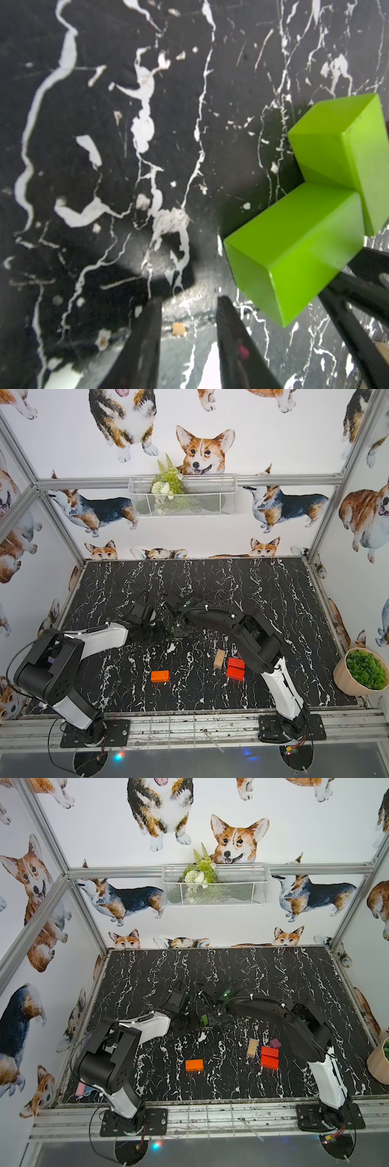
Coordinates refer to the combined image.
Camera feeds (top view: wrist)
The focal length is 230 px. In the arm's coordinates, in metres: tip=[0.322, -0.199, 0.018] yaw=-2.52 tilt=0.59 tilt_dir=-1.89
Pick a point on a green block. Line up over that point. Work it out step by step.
Green block: at (344, 199)
Going straight down, the gripper lands at: (182, 299)
Error right in the image ~ 0.065 m
Error up in the image ~ 0.041 m
Image right, in the arm's axes = (cos(yaw), sin(yaw)) = (cos(-2.52), sin(-2.52)) = (-0.813, -0.582)
Image up, in the arm's axes = (-sin(yaw), cos(yaw)) = (0.582, -0.813)
Move = error right * image right + error up * image up = 0.065 * (-0.813, -0.582) + 0.041 * (0.582, -0.813) = (-0.029, -0.071) m
Target = tip + move = (0.322, -0.199) + (-0.029, -0.071) = (0.293, -0.270) m
Length of the move = sqrt((-0.029)**2 + (-0.071)**2) = 0.077 m
Lined up already (within 0.02 m)? 0.077 >= 0.02, so no
